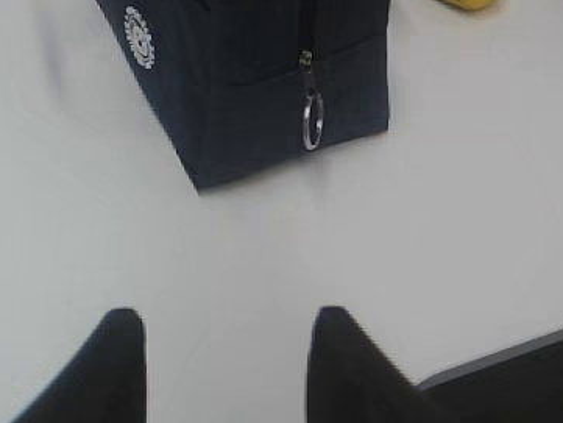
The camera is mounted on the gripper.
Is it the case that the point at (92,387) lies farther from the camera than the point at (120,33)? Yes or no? no
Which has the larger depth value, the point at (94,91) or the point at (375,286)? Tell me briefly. That's the point at (94,91).
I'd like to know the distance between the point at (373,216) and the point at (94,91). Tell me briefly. Best guess: 7.9 in.
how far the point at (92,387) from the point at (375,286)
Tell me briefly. Approximately 13.4 in.
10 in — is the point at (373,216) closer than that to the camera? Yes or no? no
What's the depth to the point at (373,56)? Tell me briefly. The point at (373,56) sits about 16.6 in away.
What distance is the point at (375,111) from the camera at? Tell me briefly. Close to 18.2 in.
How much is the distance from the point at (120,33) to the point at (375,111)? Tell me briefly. Somewhere around 6.5 in.
